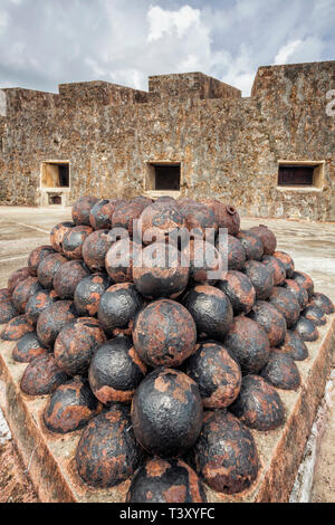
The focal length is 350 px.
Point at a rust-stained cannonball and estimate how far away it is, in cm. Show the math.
Position in the image: (166, 412)
Endpoints: (165, 456), (169, 369)
Apparent span = √((169 − 165)² + (456 − 369)²) = 87 px
Real span ≈ 24.0 cm
Depth = focal length × real span ÷ apparent span = 350 × 24.0 ÷ 87 = 96.6 cm
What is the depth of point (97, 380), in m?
1.118
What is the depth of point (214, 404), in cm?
108.8
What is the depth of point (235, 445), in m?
0.997
